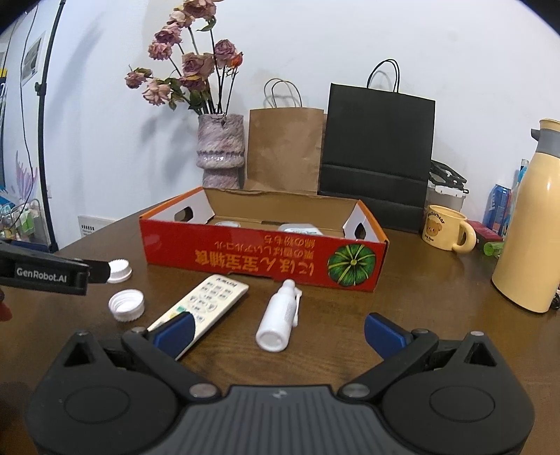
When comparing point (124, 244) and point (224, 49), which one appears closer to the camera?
point (124, 244)

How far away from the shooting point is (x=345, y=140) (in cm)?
54.8

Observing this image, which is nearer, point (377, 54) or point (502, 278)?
point (502, 278)

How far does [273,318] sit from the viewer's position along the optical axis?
23.1 centimetres

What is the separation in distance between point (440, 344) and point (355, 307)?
0.722 feet

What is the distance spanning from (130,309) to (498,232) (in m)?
0.85

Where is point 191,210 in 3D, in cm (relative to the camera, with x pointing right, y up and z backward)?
(-16.9, 8.1, -46.9)

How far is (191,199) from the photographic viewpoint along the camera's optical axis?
1.553ft

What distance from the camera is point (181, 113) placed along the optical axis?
0.73m

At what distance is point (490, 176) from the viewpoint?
0.55m

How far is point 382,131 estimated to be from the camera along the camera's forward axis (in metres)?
0.52

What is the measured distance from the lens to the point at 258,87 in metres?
0.64

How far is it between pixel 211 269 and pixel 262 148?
44.2 cm

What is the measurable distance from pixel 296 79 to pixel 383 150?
323mm

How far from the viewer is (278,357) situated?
0.22 metres

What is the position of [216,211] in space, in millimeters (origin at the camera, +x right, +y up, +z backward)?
(-140, 89, -549)

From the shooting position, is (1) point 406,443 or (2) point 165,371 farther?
(2) point 165,371

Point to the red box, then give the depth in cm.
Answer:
(262, 258), 32.3 cm

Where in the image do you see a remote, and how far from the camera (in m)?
(201, 304), 0.250 m
